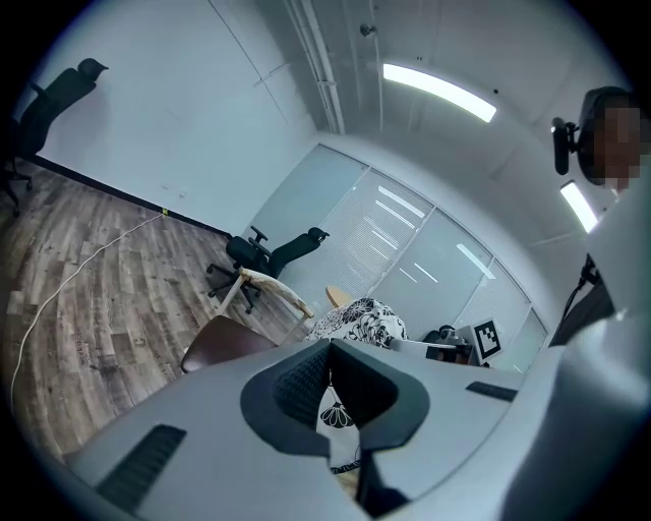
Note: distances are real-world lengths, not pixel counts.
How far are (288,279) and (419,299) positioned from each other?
175.2cm

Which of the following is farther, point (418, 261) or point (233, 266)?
point (418, 261)

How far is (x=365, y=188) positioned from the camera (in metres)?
2.035

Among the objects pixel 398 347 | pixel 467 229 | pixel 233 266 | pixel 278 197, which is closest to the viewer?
pixel 398 347

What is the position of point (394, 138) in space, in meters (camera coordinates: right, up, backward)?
(1.066, 2.046, -2.018)

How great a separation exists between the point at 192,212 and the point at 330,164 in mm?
2188

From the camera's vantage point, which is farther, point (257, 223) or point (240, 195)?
point (257, 223)

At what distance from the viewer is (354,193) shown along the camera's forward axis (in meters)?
2.063

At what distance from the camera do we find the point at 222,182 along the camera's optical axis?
175.1 cm

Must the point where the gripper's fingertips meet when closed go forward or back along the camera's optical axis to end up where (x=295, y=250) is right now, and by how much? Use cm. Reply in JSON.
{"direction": "forward", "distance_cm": 142.7}

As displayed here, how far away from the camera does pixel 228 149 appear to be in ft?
4.955

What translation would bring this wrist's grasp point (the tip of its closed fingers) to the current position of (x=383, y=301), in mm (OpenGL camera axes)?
(660, -424, -1687)

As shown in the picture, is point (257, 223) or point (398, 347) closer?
point (398, 347)

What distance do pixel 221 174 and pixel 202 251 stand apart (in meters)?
1.076

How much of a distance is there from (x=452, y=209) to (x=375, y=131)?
1.801 m

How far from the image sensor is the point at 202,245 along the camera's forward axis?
1649 millimetres

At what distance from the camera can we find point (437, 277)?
1677 mm

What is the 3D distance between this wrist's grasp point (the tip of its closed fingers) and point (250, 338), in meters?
0.729

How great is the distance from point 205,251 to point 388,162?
110.78 inches

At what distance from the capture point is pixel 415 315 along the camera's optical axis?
1679 mm

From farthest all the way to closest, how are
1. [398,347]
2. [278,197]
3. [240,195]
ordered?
1. [278,197]
2. [240,195]
3. [398,347]

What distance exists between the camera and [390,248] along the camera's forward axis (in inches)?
73.42

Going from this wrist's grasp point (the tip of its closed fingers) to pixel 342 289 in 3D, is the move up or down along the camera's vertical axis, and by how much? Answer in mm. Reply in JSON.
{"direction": "down", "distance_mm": 288}

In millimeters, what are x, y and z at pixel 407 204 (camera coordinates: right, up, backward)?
(1055, 798, -1880)

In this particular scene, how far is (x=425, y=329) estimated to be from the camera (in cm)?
162.0

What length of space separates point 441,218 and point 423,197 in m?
0.371

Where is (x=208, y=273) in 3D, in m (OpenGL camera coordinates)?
(-1.266, -0.109, -1.361)
